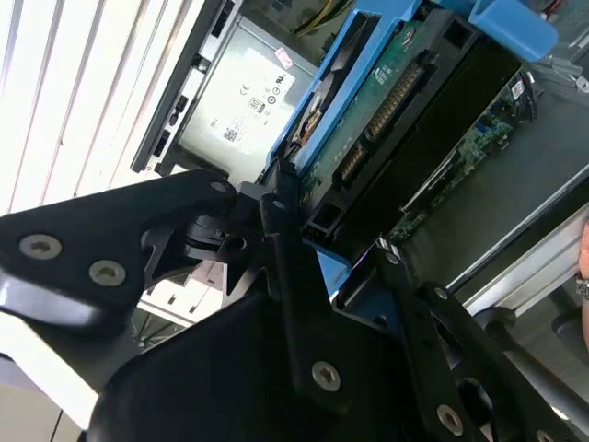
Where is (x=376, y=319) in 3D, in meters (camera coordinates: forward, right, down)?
(0.104, 0.024, 0.028)

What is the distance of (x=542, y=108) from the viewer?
0.423 meters

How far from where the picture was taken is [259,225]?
117 mm

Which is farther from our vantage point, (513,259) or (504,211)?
(504,211)

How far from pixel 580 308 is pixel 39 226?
2.982 feet

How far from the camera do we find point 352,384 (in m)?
0.066

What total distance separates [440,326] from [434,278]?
0.346m

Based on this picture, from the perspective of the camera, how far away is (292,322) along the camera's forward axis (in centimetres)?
7.2

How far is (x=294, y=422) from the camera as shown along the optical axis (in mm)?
61

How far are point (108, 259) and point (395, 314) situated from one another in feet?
0.224

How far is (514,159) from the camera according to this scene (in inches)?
16.48

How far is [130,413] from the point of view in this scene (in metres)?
0.051

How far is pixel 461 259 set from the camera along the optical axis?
0.403m

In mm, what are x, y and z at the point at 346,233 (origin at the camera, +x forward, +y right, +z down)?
(126, 18, 5)

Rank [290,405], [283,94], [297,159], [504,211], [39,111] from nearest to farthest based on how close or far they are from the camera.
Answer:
1. [290,405]
2. [297,159]
3. [283,94]
4. [504,211]
5. [39,111]

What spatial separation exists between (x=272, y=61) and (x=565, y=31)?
251 millimetres

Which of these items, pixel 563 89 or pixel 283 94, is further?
pixel 563 89
